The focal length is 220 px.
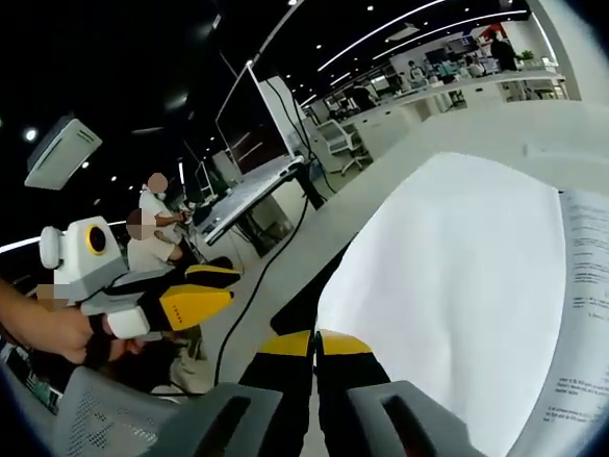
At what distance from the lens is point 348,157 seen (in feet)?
10.182

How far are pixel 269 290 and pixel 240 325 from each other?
74 mm

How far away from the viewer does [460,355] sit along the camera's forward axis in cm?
10.7

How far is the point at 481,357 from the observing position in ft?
0.305

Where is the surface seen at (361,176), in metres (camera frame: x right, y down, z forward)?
(0.155, -0.143, 0.573)

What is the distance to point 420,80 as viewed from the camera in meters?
4.041

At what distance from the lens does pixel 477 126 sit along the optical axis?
1.428 feet

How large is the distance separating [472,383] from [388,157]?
60.6 centimetres

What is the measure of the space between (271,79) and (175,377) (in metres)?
4.993

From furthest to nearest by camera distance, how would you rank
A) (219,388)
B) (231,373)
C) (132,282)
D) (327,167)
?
(327,167), (231,373), (132,282), (219,388)

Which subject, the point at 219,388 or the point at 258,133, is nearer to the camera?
the point at 219,388

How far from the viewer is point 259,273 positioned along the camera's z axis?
418mm

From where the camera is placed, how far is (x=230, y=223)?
0.385 meters

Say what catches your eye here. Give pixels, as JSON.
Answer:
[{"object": "page", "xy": [457, 296]}]

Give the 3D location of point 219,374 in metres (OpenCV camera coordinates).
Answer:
(-0.115, 0.191, 0.228)

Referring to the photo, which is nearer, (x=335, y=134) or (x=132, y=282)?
(x=132, y=282)

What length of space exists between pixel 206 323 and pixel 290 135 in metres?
4.106

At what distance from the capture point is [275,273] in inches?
15.07
